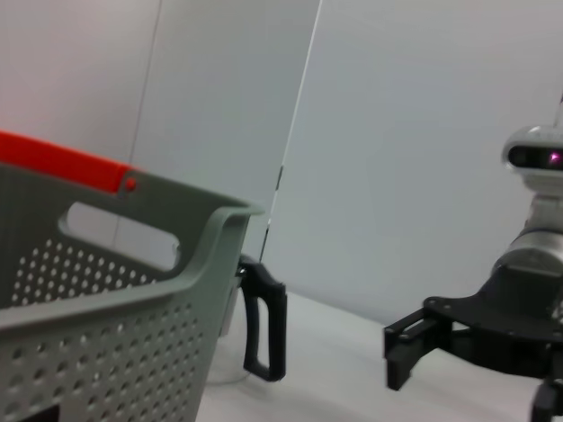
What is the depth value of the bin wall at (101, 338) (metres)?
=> around 0.225 metres
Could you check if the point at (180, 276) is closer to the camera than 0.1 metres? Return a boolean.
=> false
